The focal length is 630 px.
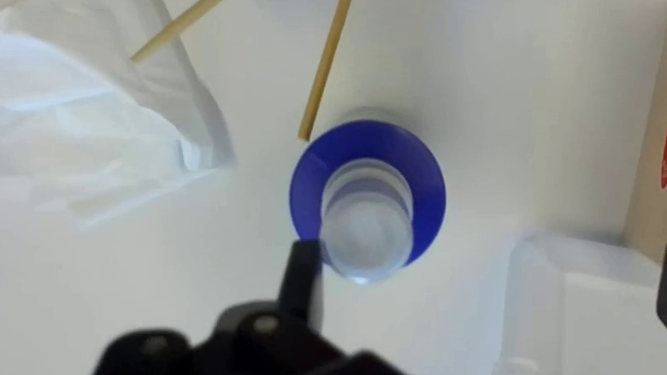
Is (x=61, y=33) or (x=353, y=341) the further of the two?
(x=353, y=341)

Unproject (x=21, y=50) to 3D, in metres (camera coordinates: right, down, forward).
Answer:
(-0.152, -0.067, 0.319)

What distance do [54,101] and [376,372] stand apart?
29.2cm

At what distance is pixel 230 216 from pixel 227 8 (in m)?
0.114

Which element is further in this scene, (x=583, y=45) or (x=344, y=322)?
(x=344, y=322)

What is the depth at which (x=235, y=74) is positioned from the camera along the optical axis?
1.136 feet

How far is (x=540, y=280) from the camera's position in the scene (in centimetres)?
35.2

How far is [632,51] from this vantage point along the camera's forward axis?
1.103 feet

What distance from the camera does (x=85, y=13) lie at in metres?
0.322

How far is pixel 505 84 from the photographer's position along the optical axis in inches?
13.44

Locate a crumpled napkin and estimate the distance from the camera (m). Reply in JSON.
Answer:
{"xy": [77, 92], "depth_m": 0.331}

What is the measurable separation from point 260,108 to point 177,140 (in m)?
0.048

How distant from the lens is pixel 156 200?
0.361m

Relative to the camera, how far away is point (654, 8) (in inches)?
13.05

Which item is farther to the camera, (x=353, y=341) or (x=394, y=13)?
(x=353, y=341)

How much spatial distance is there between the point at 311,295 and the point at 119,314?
27.8 cm

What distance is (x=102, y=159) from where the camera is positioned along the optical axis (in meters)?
0.351

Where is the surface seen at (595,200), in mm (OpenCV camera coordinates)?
(151, 7, 352)
